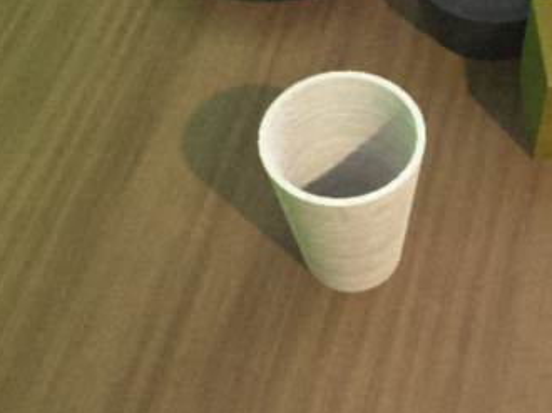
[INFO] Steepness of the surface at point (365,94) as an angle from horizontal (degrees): 83
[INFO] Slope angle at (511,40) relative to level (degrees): 80
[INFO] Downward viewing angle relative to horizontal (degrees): 56
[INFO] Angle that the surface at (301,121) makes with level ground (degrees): 83
